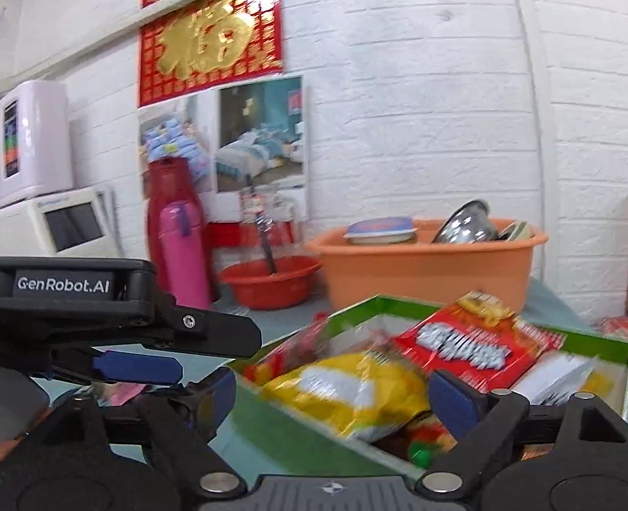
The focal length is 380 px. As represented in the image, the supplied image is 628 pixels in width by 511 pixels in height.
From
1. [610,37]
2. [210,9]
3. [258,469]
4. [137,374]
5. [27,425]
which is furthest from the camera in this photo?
[210,9]

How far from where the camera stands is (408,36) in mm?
602

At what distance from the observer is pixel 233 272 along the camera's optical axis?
2.213 feet

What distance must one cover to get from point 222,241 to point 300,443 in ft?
1.922

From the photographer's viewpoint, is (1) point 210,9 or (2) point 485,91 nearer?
(2) point 485,91

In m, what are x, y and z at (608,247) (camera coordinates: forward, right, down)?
(0.573, 0.567, -0.027)

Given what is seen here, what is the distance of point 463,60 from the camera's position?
0.586 meters

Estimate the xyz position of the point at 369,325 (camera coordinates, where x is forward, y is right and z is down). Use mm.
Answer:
(397, 58, 74)

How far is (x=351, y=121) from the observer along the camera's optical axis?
2.175 ft

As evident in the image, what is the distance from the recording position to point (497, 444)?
6.2cm

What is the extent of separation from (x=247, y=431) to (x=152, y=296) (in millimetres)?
189

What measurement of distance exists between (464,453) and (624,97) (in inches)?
31.46

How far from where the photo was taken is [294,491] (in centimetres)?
5.2

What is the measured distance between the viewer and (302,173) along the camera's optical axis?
26.76 inches

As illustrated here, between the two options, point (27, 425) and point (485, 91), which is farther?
point (485, 91)

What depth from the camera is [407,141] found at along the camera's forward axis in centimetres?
64.5

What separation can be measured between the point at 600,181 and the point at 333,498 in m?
0.756

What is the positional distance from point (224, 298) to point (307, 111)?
383 millimetres

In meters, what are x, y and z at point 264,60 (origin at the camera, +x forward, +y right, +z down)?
(0.665, -0.099, -0.378)

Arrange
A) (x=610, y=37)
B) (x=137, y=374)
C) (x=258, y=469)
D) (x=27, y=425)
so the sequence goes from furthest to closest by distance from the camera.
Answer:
(x=610, y=37) > (x=258, y=469) > (x=137, y=374) > (x=27, y=425)

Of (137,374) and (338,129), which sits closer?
(137,374)

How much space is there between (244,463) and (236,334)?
0.499ft

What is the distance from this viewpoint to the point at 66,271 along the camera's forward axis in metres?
0.107
